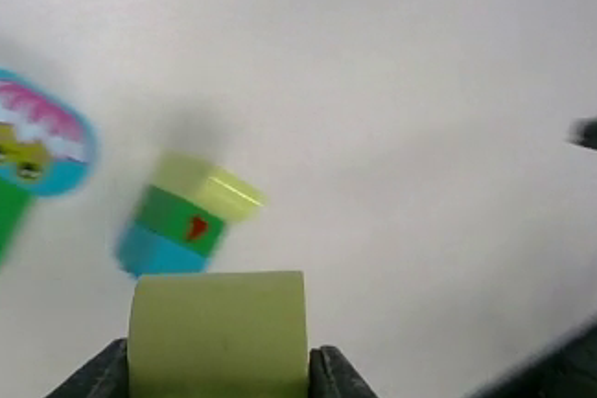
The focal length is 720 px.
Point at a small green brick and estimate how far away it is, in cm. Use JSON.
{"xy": [168, 214], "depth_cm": 32.8}
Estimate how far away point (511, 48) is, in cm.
46.5
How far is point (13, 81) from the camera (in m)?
0.27
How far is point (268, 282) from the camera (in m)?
0.13
